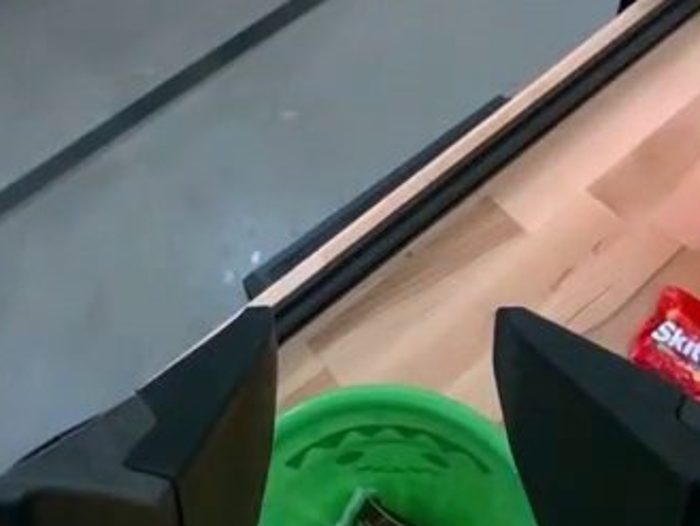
Query: Operator check: the green bucket at pixel x=392, y=441 left or right of TCP?
Result: right
Query: From the fingertips, how far forward (along the gripper axis) is the green bucket at pixel x=392, y=441?
Result: 0.197 meters
Query: According to the camera on the gripper, do we move up or down to point at the green bucket at pixel x=392, y=441?
Result: down
